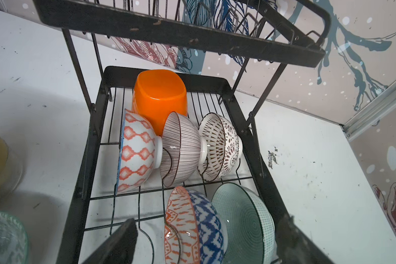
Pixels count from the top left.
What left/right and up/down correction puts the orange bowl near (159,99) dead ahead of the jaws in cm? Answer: left by 7.9, then up by 0.0
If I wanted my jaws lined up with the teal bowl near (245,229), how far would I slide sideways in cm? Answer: right by 5.1
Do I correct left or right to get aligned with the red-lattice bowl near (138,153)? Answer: left
